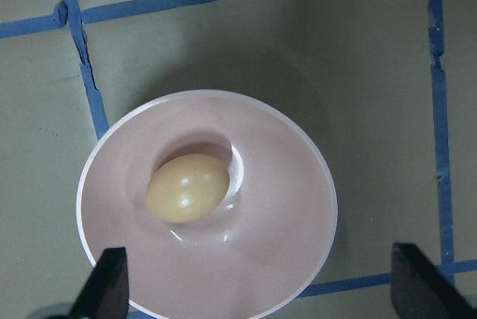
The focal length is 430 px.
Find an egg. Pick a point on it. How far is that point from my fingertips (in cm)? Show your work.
Where the fingertips would meet: pixel (256, 257), depth ≈ 16.0 cm
Egg: pixel (187, 189), depth ≈ 27.7 cm
Ahead = object depth − fingertip depth = 27.7 − 16.0 = 11.7 cm
Right of the fingertips ≈ -3.5 cm
Down from the fingertips ≈ -0.1 cm
Total distance = √(ahead² + right² + down²) = √(11.7² + (-3.5)² + (-0.1)²) = 12.2 cm
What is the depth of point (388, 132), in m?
0.31
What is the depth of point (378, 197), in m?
0.32
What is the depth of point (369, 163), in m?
0.32
